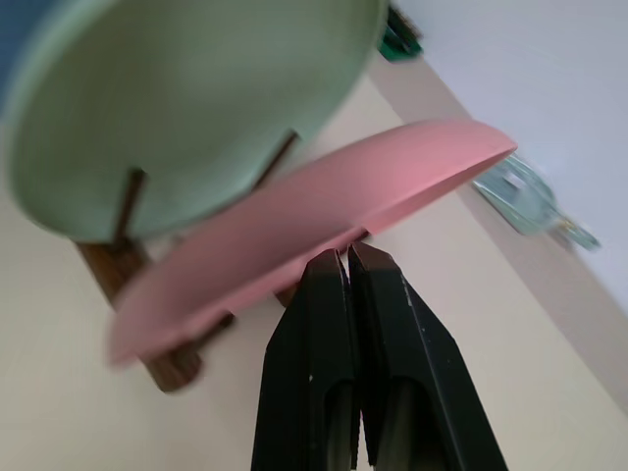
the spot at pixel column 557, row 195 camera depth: 586 mm
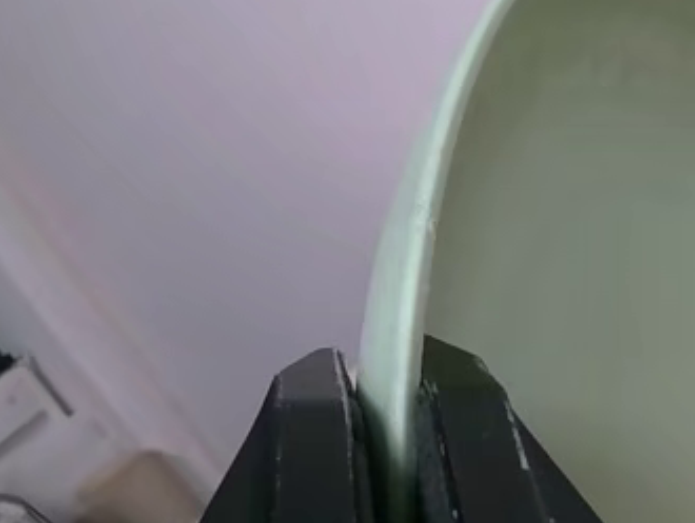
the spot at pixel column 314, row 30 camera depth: 883 mm
